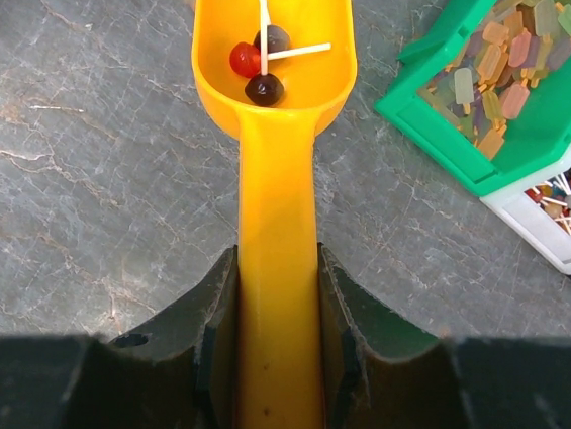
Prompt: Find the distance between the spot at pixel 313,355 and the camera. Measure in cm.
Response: That's 11.2 centimeters.

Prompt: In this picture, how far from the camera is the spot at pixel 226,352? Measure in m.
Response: Roughly 0.093 meters from the viewpoint.

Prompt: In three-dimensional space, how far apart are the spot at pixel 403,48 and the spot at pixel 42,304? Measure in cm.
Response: That's roughly 33.1 centimeters.

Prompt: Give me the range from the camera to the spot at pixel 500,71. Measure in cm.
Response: Its depth is about 35.8 centimeters.

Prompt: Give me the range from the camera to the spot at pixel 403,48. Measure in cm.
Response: Depth: 34.5 centimeters.

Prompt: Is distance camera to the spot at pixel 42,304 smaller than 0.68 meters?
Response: Yes

